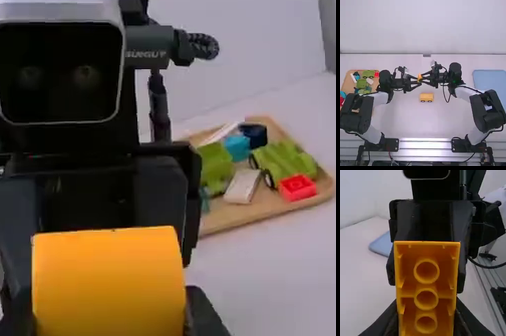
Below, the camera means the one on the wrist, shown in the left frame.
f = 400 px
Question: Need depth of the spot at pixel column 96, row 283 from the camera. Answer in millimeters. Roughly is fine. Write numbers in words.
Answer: Eighty millimetres

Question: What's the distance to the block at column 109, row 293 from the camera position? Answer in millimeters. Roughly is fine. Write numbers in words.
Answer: Eighty millimetres

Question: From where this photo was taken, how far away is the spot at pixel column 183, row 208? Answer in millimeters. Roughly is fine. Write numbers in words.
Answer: One hundred forty-three millimetres

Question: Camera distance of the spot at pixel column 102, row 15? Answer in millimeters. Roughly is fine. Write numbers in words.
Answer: One hundred sixteen millimetres

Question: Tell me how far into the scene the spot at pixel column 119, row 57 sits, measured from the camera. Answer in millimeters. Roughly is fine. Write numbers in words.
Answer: One hundred twenty-seven millimetres

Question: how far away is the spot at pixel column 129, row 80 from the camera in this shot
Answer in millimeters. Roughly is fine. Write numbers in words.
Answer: One hundred fifty-three millimetres

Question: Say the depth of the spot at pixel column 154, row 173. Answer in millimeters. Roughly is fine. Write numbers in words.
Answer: One hundred fifty-two millimetres

